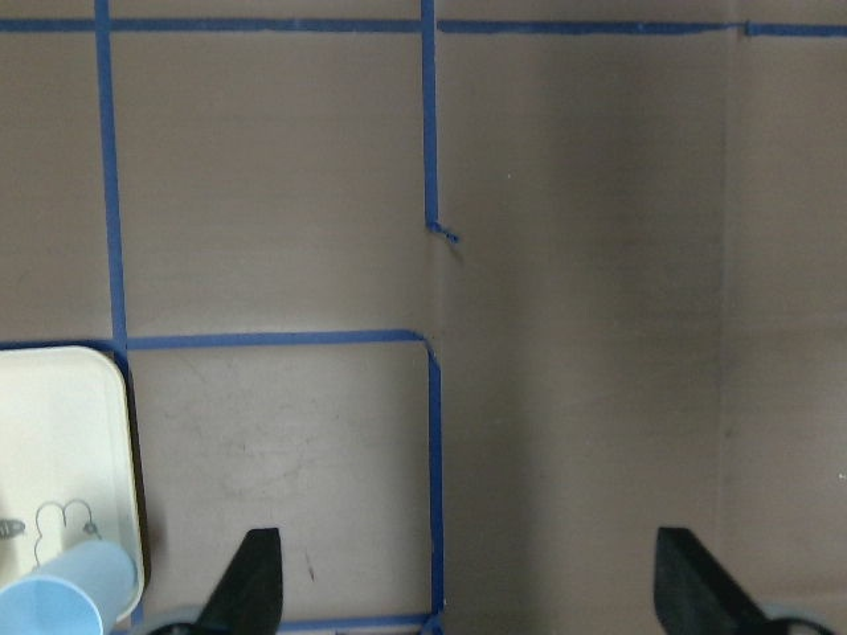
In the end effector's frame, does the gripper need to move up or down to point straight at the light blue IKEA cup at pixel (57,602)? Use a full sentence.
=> In the gripper's own frame, pointing straight at the light blue IKEA cup at pixel (57,602) requires the gripper to move down.
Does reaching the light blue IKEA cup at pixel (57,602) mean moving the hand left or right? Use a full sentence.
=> To line up with the light blue IKEA cup at pixel (57,602), the gripper must shift left.
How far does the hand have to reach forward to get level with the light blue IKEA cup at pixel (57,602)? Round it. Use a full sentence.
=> Projected onto the approach axis, the distance from the fingertips to the light blue IKEA cup at pixel (57,602) comes to 28 centimeters.
